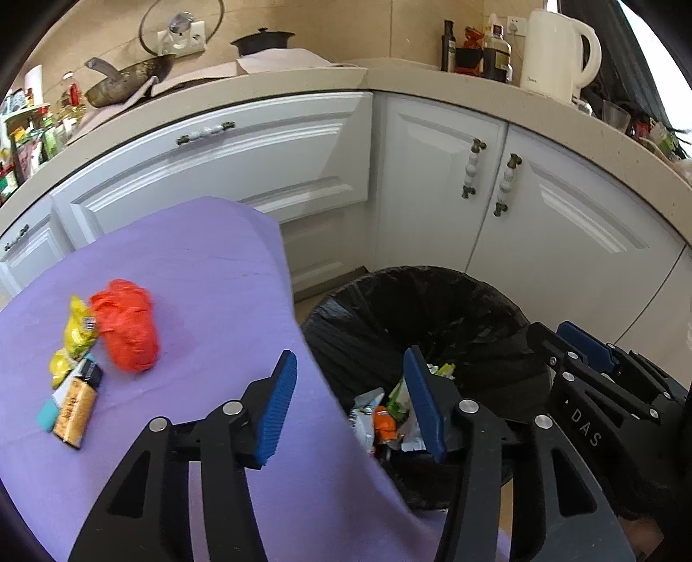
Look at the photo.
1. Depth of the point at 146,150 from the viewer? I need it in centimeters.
34.0 cm
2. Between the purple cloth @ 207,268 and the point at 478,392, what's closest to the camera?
The purple cloth @ 207,268
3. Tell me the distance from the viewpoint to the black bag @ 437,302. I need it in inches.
13.3 in
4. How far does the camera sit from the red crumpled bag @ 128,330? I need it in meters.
0.116 m
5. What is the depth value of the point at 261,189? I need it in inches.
21.5 in
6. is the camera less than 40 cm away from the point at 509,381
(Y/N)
Y
